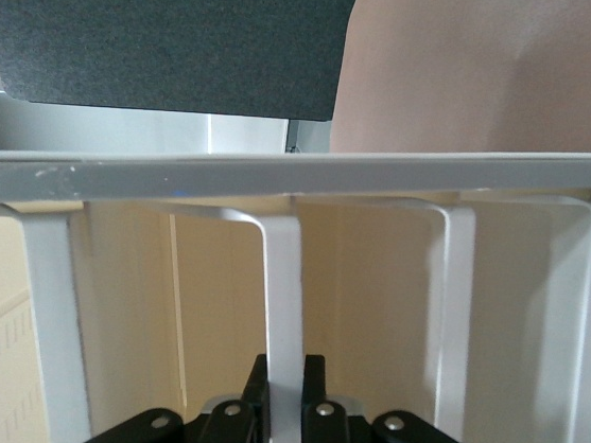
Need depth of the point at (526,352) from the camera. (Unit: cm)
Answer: Approximately 19.8 cm
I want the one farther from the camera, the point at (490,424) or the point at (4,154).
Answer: The point at (490,424)
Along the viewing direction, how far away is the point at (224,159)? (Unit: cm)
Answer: Approximately 12.2 cm
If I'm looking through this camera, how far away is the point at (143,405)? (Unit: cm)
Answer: Approximately 18.8 cm
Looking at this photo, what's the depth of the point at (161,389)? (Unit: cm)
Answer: Approximately 22.2 cm
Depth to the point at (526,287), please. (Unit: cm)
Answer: Approximately 19.5 cm
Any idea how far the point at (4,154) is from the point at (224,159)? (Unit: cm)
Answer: Approximately 5.8 cm
